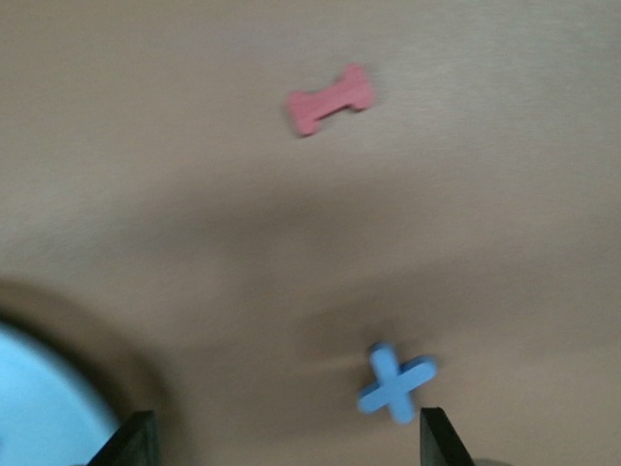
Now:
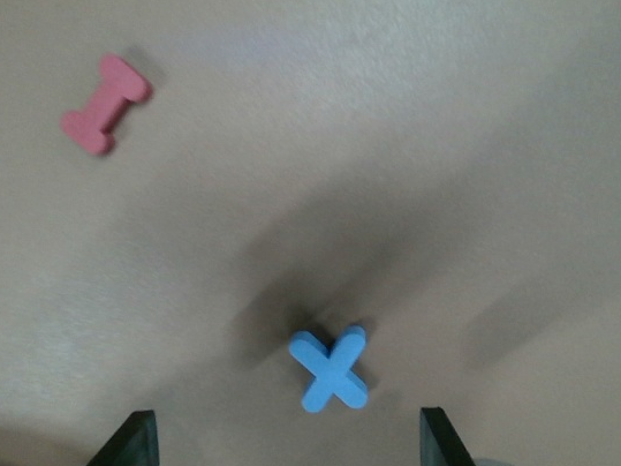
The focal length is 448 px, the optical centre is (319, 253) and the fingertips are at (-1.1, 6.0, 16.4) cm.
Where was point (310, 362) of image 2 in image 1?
[383, 371]
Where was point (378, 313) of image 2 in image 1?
[453, 354]
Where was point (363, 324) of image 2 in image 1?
[438, 358]
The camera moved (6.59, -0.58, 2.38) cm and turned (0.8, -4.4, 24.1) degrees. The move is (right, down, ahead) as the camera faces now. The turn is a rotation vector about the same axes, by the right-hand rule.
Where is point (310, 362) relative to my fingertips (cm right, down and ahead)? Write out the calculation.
In image 1: (383, 371)
Lens distortion: small
Corrected for the turn = (383, 371) rotated by (-0.8, 4.4, -24.1) degrees = (463, 335)
Disparity in x = 463 - 310 = 153 px
Pixels from centre = 463 - 319 = 144 px
Depth = (focal length * move right - pixels from centre * move ahead) / disparity = (448 * 6.59 - 144 * 2.38) / 153 = (2952.32 - 342.72) / 153 = 2609.6 / 153 = 17.1 cm
Right of the camera = (x - centre x) * depth / focal length = (310 - 319) * 17.1 / 448 = -0.3 cm
Down from the camera = (y - centre y) * depth / focal length = (362 - 253) * 17.1 / 448 = 4.2 cm
Offset = (right, down, depth) - fingertips = (-0.3, 4.2, 17.1) - (-1.1, 6.0, 16.4) = (0.8, -1.8, 0.7) cm
Between the fingers? maybe
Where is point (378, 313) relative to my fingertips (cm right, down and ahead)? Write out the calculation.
In image 1: (453, 354)
Lens distortion: small
Corrected for the turn = (453, 354) rotated by (-0.8, 4.4, -24.1) degrees = (523, 291)
Disparity in x = 523 - 378 = 145 px
Pixels from centre = 523 - 319 = 204 px
Depth = (focal length * move right - pixels from centre * move ahead) / disparity = (448 * 6.59 - 204 * 2.38) / 145 = (2952.32 - 485.52) / 145 = 2466.8 / 145 = 17.0 cm
Right of the camera = (x - centre x) * depth / focal length = (378 - 319) * 17.0 / 448 = 2.2 cm
Down from the camera = (y - centre y) * depth / focal length = (313 - 253) * 17.0 / 448 = 2.3 cm
Offset = (right, down, depth) - fingertips = (2.2, 2.3, 17.0) - (-1.1, 6.0, 16.4) = (3.3, -3.7, 0.6) cm
Between the fingers? no
